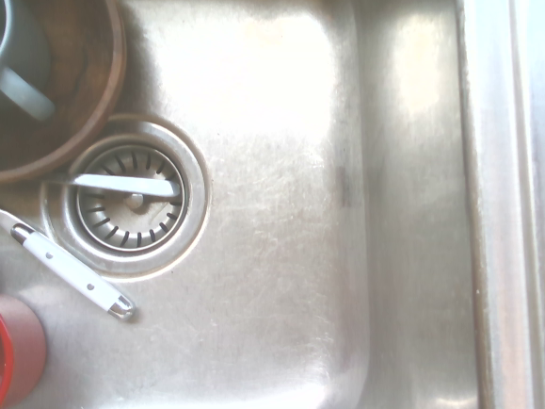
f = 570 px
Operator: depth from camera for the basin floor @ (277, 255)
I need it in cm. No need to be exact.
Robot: 41 cm, roughly.
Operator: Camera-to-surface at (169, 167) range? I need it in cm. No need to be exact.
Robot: It's 42 cm away.
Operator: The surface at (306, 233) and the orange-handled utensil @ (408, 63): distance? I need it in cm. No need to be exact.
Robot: There isn't an orange-handled utensil in this view.
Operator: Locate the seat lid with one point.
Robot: This photo doesn't show any seat lid.
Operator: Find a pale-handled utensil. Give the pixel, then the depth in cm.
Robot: (71, 269), 40 cm
